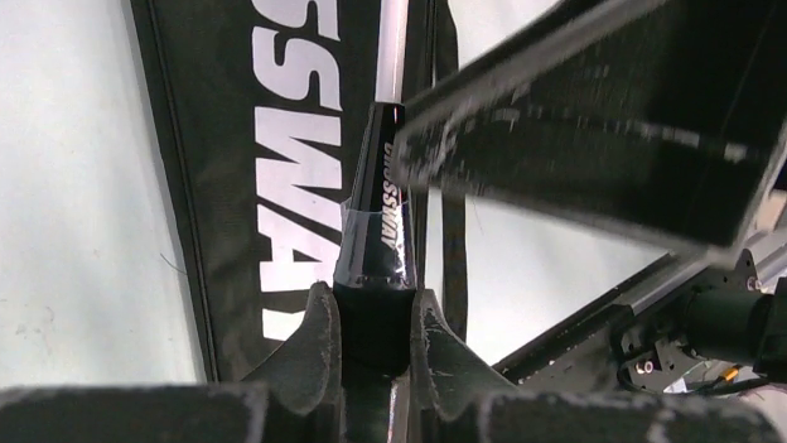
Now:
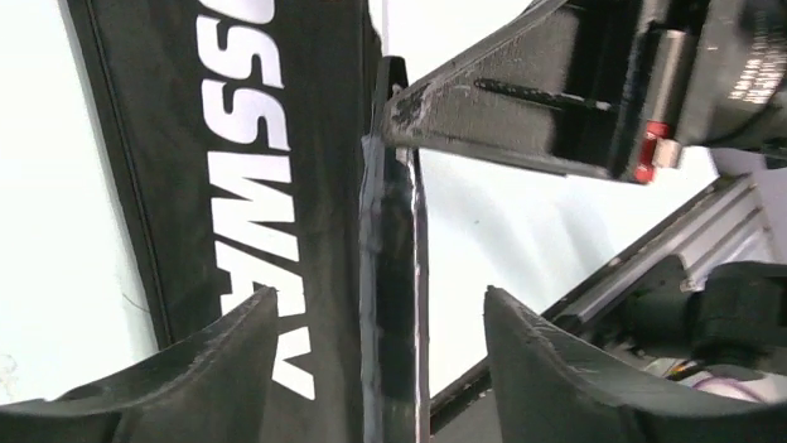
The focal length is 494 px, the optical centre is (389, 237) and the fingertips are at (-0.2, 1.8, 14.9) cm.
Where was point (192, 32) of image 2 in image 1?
out of view
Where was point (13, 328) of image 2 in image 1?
[50, 279]
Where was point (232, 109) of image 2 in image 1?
[283, 60]
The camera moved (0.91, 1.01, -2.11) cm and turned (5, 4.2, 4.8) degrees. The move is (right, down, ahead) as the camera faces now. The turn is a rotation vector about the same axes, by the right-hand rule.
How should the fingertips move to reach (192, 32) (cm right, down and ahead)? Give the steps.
Match in image 1: out of view, so can't triangulate
Depth by eye ≈ 30.4 cm
Right of the camera = (x − centre x) × depth ÷ focal length = (192 − 389) × 30.4 ÷ 494 = -12.1 cm
Down from the camera = (y − centre y) × depth ÷ focal length = (32 − 237) × 30.4 ÷ 494 = -12.6 cm
Offset = (right, down, depth) − fingertips = (-12.1, -12.6, 30.4) − (-0.2, 1.8, 14.9) = (-11.9, -14.4, 15.5) cm
Would closing now pinch that exact spot? no
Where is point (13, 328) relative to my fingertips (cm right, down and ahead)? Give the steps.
Match in image 1: (50, 279)
Lens distortion: small
Without the rotation = (50, 279) rotated by (-5, -4.2, -4.8) degrees = (-5, 358)
Parallax in y = 358 − 328 = 30 px
Pixels from centre = 358 − 237 = 121 px
Depth = (focal length × move down − pixels from centre × move ahead) ÷ parallax = (494 × 1.01 − 121 × (-2.11)) ÷ 30 = (498.94 − (-255.31)) ÷ 30 = 754.25 ÷ 30 = 25.1 cm
Right of the camera ≈ -19.5 cm
Down from the camera ≈ 4.8 cm
Offset = (right, down, depth) − fingertips = (-19.5, 4.8, 25.1) − (-0.2, 1.8, 14.9) = (-19.3, 3.0, 10.2) cm
Would closing now pinch that exact spot? no
